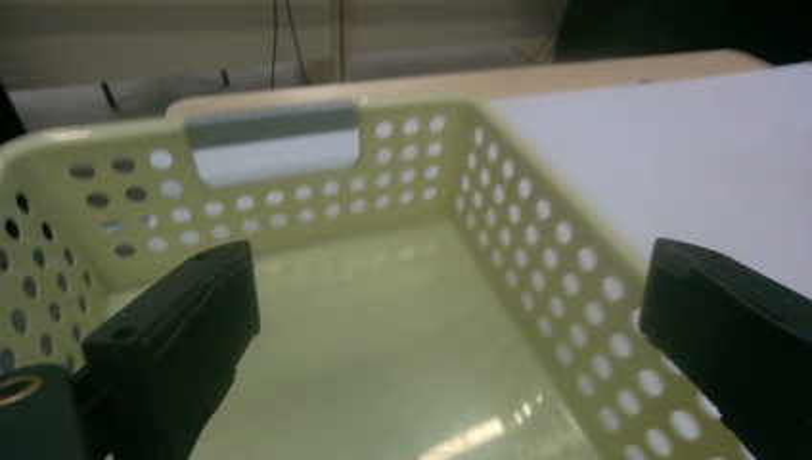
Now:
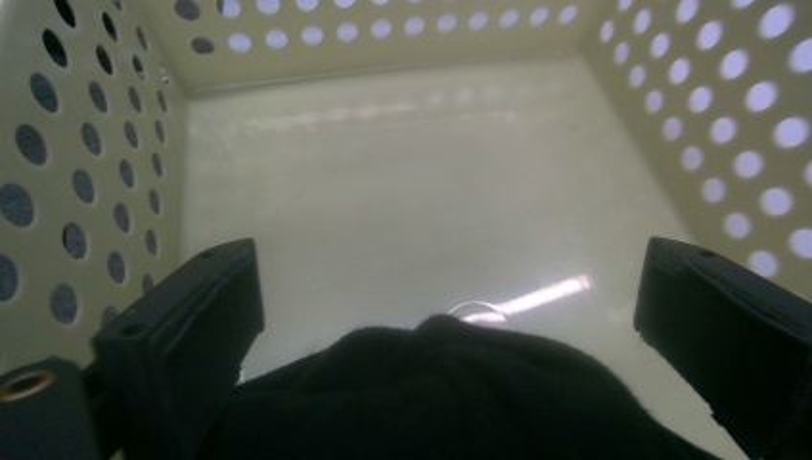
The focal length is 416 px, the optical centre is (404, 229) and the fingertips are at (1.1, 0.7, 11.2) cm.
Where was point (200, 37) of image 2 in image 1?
[123, 244]
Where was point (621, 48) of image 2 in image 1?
[470, 218]
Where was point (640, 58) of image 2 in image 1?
[482, 225]
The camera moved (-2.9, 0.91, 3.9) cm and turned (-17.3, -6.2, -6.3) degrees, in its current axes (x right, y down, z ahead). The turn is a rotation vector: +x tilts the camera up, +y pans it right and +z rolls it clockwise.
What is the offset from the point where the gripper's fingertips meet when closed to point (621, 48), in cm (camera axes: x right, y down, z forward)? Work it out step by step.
Same point in image 1: (470, 218)
Lens distortion: small
Corrected for the turn = (470, 218) rotated by (17.3, 6.2, 6.3) degrees = (530, 96)
Parallax in x = 530 - 621 = -91 px
Pixels from centre = 530 - 404 = 126 px
Depth = (focal length · move right - pixels from centre · move ahead) / parallax = (416 · (-2.9) - 126 · 3.9) / (-91) = (-1206.4 - 491.4) / (-91) = -1697.8 / (-91) = 18.7 cm
Right of the camera ≈ 9.9 cm
Down from the camera ≈ -8.2 cm
Offset = (right, down, depth) - fingertips = (9.9, -8.2, 18.7) - (1.1, 0.7, 11.2) = (8.8, -8.9, 7.5) cm
Is that point where the fingertips would close? no
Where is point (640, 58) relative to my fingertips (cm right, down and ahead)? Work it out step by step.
Same point in image 1: (482, 225)
Lens distortion: small
Corrected for the turn = (482, 225) rotated by (17.3, 6.2, 6.3) degrees = (542, 105)
Parallax in x = 542 - 640 = -98 px
Pixels from centre = 542 - 404 = 138 px
Depth = (focal length · move right - pixels from centre · move ahead) / parallax = (416 · (-2.9) - 138 · 3.9) / (-98) = (-1206.4 - 538.2) / (-98) = -1744.6 / (-98) = 17.8 cm
Right of the camera ≈ 10.2 cm
Down from the camera ≈ -7.4 cm
Offset = (right, down, depth) - fingertips = (10.2, -7.4, 17.8) - (1.1, 0.7, 11.2) = (9.1, -8.1, 6.6) cm
Is that point where the fingertips would close? no
